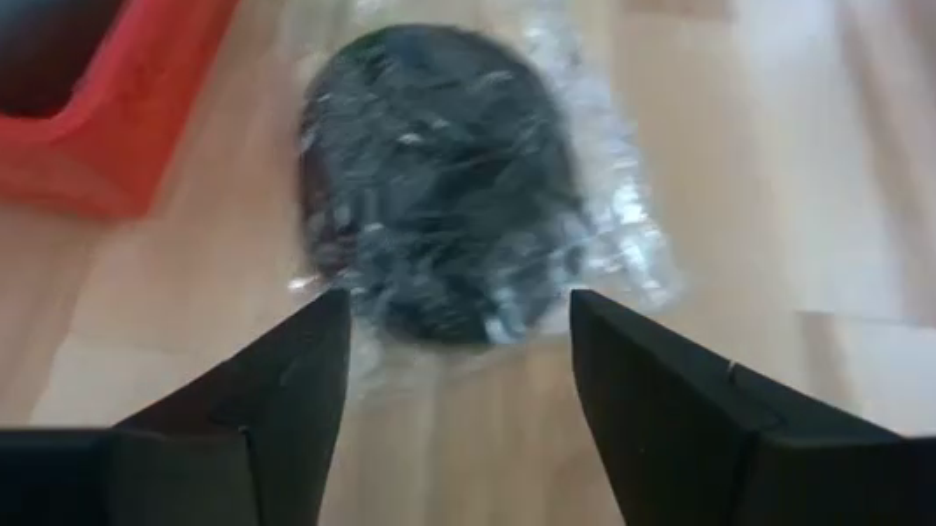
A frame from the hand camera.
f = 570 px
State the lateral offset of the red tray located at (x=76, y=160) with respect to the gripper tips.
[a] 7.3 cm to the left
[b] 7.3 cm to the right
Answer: [a] 7.3 cm to the left
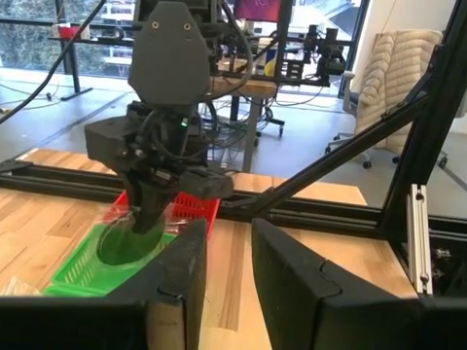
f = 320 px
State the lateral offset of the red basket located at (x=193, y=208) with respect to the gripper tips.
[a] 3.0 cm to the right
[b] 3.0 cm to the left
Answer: [b] 3.0 cm to the left
